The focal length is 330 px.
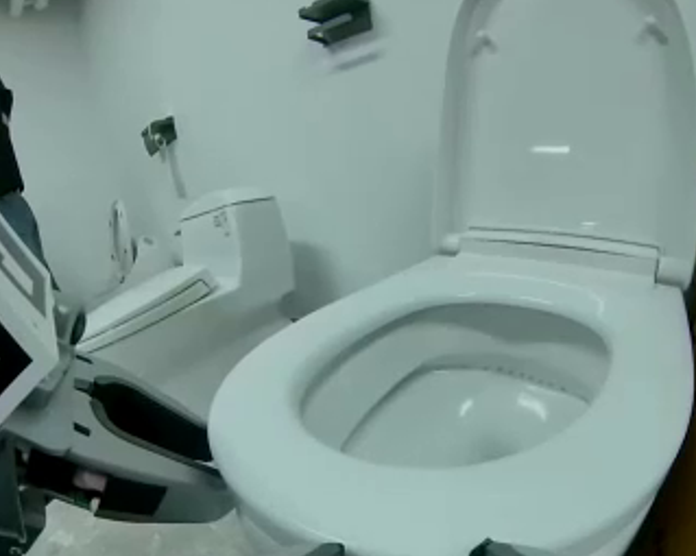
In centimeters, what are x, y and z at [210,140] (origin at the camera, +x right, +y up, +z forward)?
(-57.2, 58.9, 140.8)

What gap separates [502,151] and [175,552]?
99.1 centimetres

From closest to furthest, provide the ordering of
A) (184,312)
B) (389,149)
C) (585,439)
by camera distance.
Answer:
(585,439) → (184,312) → (389,149)

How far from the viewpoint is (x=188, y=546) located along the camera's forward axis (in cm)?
53.3

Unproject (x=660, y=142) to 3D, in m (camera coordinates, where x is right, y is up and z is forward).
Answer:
(0.388, 0.215, 0.331)

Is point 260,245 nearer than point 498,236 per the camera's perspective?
No

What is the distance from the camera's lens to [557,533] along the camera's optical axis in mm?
81

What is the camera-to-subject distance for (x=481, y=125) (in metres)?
0.518

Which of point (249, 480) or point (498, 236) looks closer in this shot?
point (249, 480)

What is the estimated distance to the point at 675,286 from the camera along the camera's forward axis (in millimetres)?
296

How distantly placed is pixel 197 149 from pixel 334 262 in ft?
2.853

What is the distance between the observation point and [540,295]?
1.130 feet

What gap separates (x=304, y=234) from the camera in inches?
48.58

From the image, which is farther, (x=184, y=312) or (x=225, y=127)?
(x=225, y=127)

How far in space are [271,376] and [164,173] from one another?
1.867m

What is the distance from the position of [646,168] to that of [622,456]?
43.9 centimetres

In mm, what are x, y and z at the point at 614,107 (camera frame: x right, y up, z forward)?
(343, 266, 372)

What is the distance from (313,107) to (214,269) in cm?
56.9

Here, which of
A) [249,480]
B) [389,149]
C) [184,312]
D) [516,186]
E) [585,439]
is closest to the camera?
[585,439]

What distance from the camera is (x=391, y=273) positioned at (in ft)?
3.418

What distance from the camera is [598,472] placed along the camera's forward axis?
0.314ft

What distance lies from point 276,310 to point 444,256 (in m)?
0.694

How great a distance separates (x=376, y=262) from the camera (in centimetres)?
106.8
